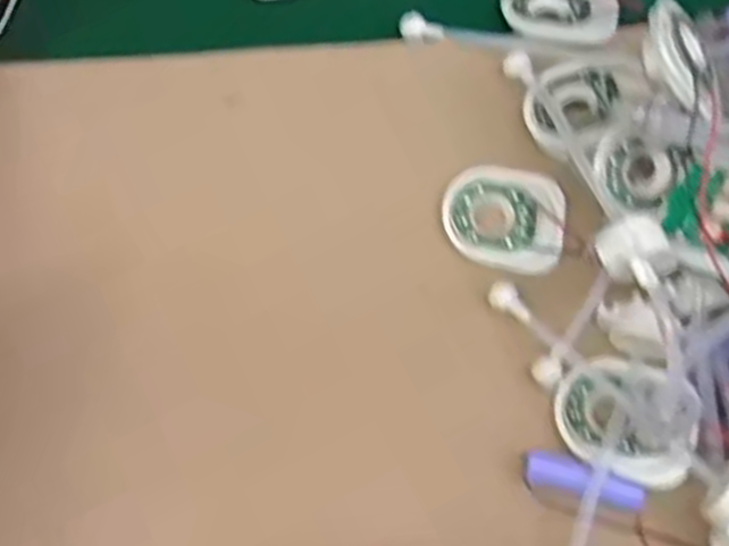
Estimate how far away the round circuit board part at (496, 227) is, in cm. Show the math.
Edge pixels: (440, 219), (565, 219)
Actual span ≈ 6.1 cm
Apparent span = 565 - 440 = 125 px
Focal length ≈ 910 px
Distance = focal length * actual span / apparent span = 910 * 6.1 / 125 = 44.4 cm
